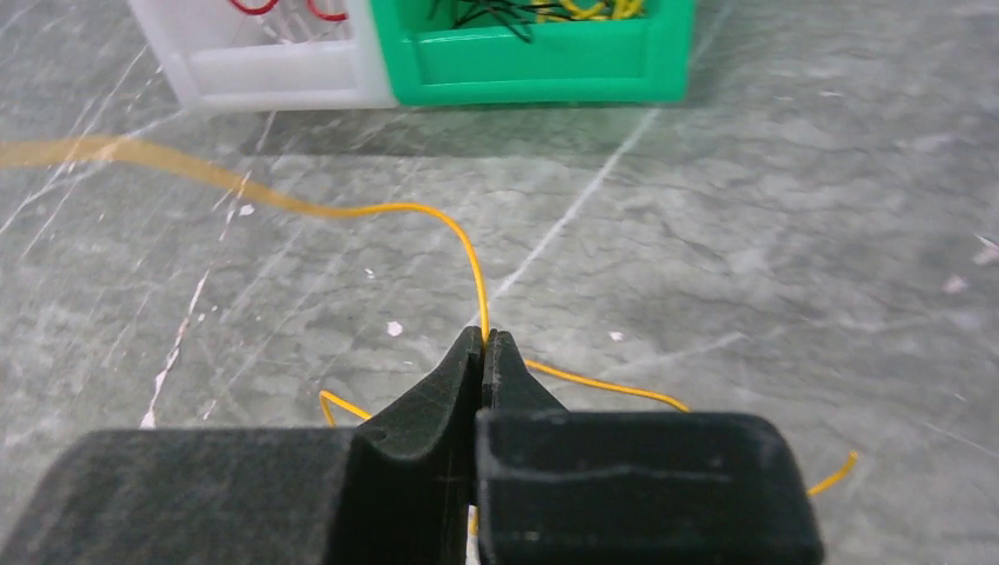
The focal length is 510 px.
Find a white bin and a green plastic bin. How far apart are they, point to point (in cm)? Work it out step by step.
White bin: pixel (237, 70), depth ≈ 23.6 cm
Green plastic bin: pixel (591, 61), depth ≈ 19.0 cm
Gap in the image plane ≈ 15.9 cm
Depth gap = 23.6 - 19.0 = 4.6 cm
Straight-line distance = √(gap in the image plane² + depth gap²) = √(15.9² + 4.6²) = 16.6 cm
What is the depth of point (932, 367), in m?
0.174
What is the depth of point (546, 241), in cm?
22.1
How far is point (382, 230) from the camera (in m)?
0.245
